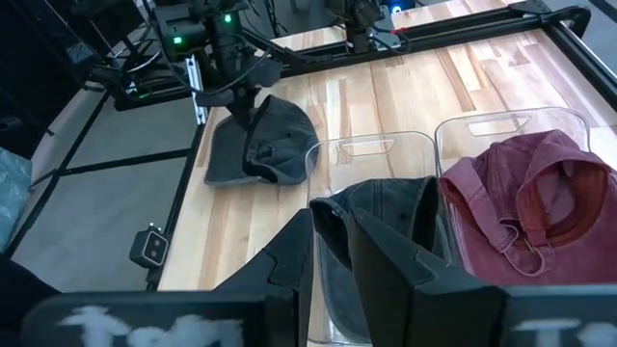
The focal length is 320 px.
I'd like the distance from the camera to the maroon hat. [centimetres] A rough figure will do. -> 33 cm.
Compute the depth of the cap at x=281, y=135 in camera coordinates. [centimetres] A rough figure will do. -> 56 cm.
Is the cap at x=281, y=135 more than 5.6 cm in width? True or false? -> True.
